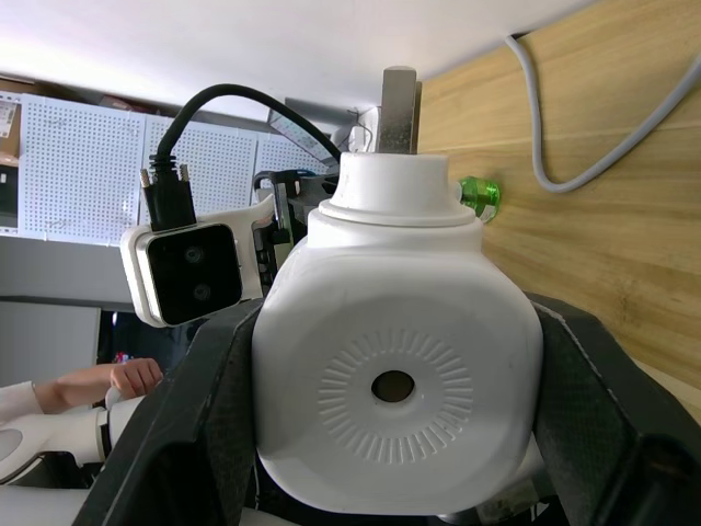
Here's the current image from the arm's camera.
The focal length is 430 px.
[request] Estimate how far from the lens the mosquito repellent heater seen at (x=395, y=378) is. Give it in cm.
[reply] 8.5 cm from the camera.
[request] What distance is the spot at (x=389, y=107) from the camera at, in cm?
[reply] It's about 8.4 cm away.
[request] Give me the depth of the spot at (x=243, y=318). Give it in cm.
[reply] Somewhere near 8.4 cm.
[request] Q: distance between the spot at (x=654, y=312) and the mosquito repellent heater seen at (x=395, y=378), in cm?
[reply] Close to 23.7 cm.
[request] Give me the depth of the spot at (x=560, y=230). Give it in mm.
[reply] Looks like 327 mm.
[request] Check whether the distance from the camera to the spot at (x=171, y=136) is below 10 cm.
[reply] no
